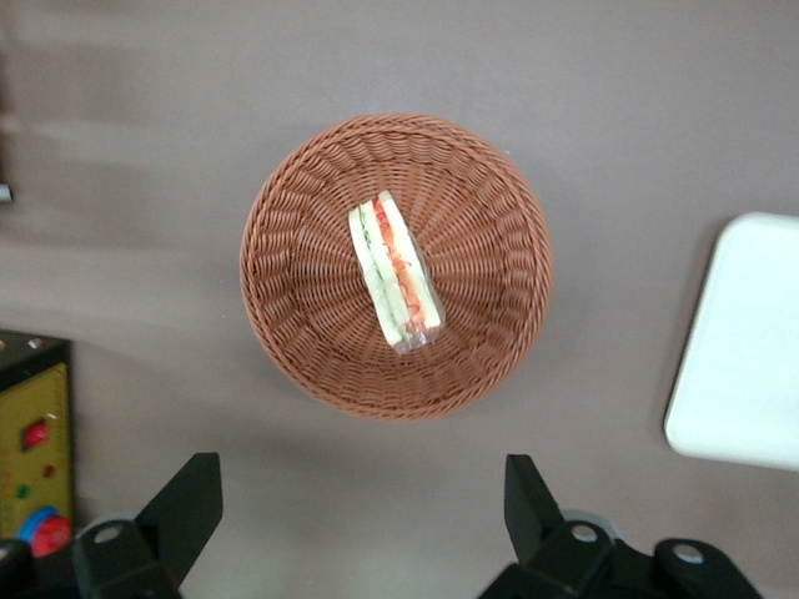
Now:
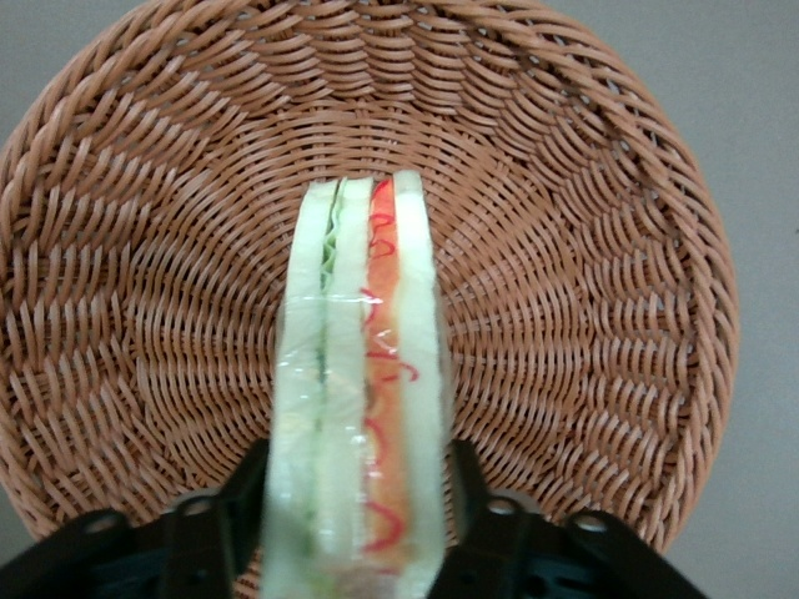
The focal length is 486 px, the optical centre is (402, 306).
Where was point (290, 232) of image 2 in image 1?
[348, 235]
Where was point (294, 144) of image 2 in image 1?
[334, 199]
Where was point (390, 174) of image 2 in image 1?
[377, 193]
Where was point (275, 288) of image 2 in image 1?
[352, 261]
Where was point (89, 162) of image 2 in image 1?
[267, 242]
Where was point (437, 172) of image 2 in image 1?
[396, 183]
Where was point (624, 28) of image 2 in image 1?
[449, 83]
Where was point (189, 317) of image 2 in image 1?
[322, 288]
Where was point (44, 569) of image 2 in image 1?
on the gripper
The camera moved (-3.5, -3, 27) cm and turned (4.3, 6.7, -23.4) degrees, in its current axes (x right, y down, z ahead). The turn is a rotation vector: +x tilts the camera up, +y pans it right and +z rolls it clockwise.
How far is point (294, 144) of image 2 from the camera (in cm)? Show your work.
Match in image 1: (334, 199)
Lens distortion: small
Without the rotation = (334, 199) rotated by (-4.3, -6.7, 23.4) degrees = (319, 205)
Disparity in y = 205 - 144 = 61 px
Pixels from centre = 205 - 306 = -101 px
Depth = (focal length * move down - pixels from centre * move ahead) / disparity = (486 * (-3) - (-101) * 27) / 61 = (-1458 - (-2727)) / 61 = 1269 / 61 = 20.8 cm
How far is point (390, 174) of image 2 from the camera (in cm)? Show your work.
Match in image 1: (377, 193)
Lens distortion: small
Without the rotation = (377, 193) rotated by (-4.3, -6.7, 23.4) degrees = (361, 217)
Disparity in y = 217 - 174 = 43 px
Pixels from centre = 217 - 306 = -89 px
Depth = (focal length * move down - pixels from centre * move ahead) / disparity = (486 * (-3) - (-89) * 27) / 43 = (-1458 - (-2403)) / 43 = 945 / 43 = 22.0 cm
